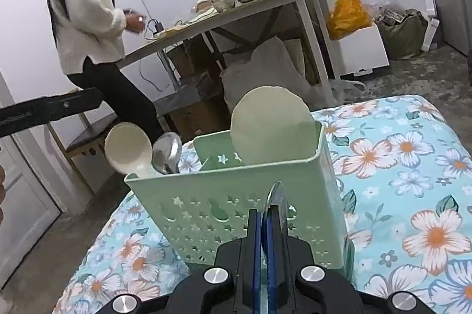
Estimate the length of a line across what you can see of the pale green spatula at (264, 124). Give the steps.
Actual size: about 6.6 cm
Edge pixels: (230, 129), (314, 119)
Apparent size = sqrt((314 - 230)^2 + (129 - 119)^2) = 85 px
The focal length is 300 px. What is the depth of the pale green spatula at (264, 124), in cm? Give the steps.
Depth = focal length * actual size / apparent size = 300 * 6.6 / 85 = 23.3 cm
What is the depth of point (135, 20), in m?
1.14
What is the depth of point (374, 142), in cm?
37.7
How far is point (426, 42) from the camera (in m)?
1.86
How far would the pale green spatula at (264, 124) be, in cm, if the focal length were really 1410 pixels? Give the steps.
Depth = focal length * actual size / apparent size = 1410 * 6.6 / 85 = 109.5 cm
